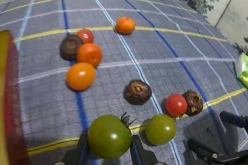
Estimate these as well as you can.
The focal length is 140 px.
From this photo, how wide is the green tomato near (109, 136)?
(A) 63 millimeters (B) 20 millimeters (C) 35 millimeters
(C) 35 millimeters
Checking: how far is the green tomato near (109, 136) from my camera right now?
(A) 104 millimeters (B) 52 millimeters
(A) 104 millimeters
